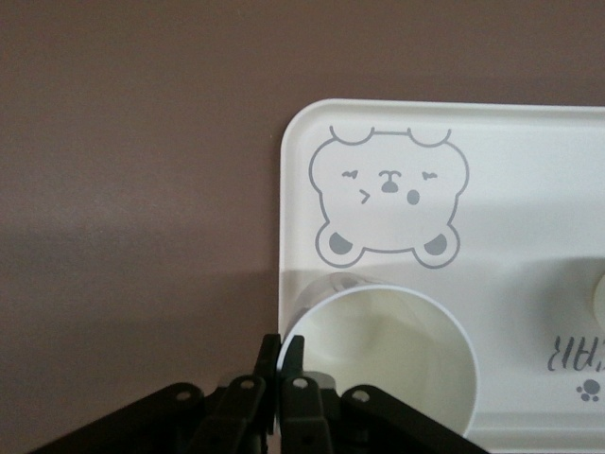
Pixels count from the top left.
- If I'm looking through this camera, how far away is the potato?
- No potato in view.
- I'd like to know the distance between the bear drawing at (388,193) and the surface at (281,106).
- Approx. 8.9 centimetres.
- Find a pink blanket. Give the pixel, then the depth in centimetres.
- No pink blanket visible.
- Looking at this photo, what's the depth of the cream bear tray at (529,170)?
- Approx. 23.9 centimetres.
